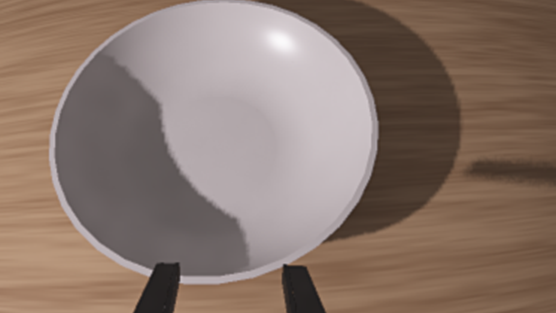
In this picture, how far from the camera is point (137, 204)? (in m) A rough figure will do. Reply in plain English. -> In this image, the depth of point (137, 204) is roughly 0.21m.
From this vantage point, how far off is the bowl @ (213, 140)? (in m) A rough figure will do. Reply in plain English. -> Relative to the camera, the bowl @ (213, 140) sits at a depth of 0.24m.
Quick check: how far is point (137, 204) from the bowl @ (213, 140)? (in m) A rough figure will do. Reply in plain English. -> Measured in 3D, the distance from point (137, 204) to the bowl @ (213, 140) is 0.05m.
What's the depth of point (36, 178) in this frame? (in m) A rough figure will do. Reply in plain English. -> Point (36, 178) has a depth from the camera of 0.23m.
need distance point (258, 231) to point (127, 307)
(in m) A rough figure will do. Reply in plain English. -> The vector from point (258, 231) to point (127, 307) has a length of 0.08m.
